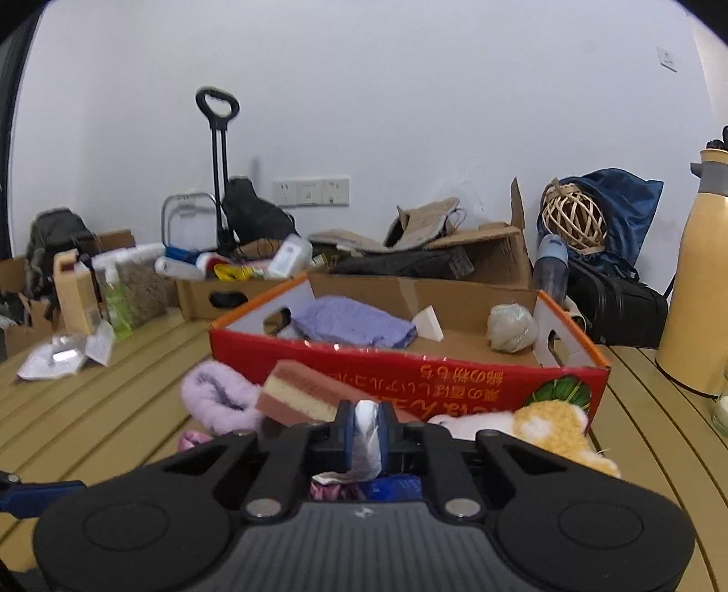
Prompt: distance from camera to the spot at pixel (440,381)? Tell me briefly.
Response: Around 23.0 cm.

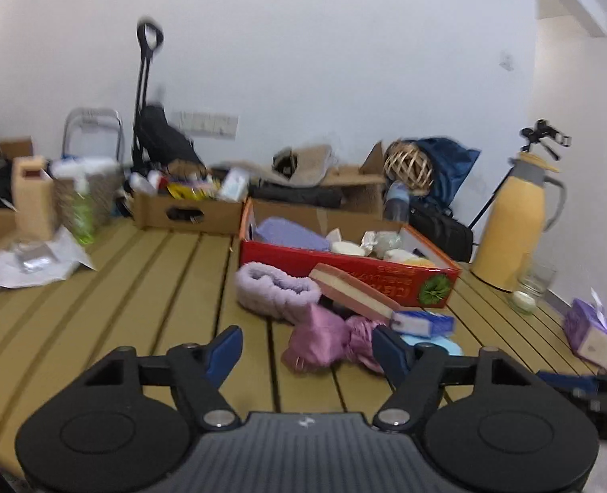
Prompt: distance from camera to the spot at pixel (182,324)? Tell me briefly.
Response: Around 29.7 cm.

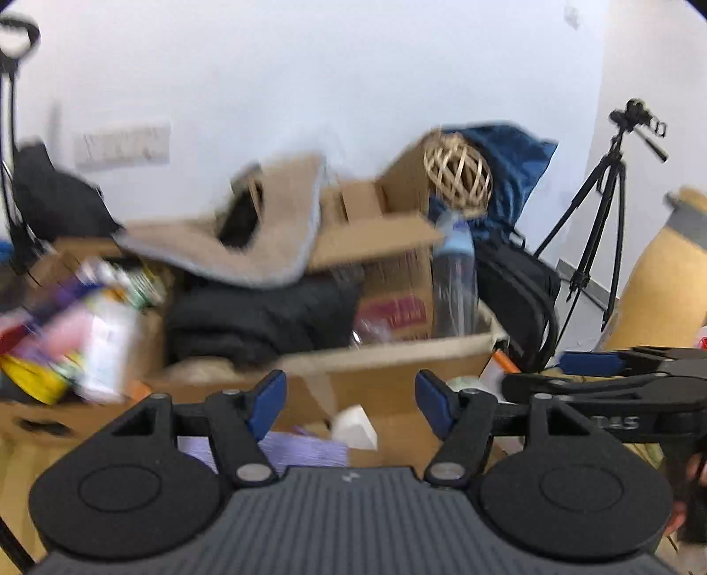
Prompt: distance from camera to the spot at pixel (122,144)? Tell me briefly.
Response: Around 55.5 cm.

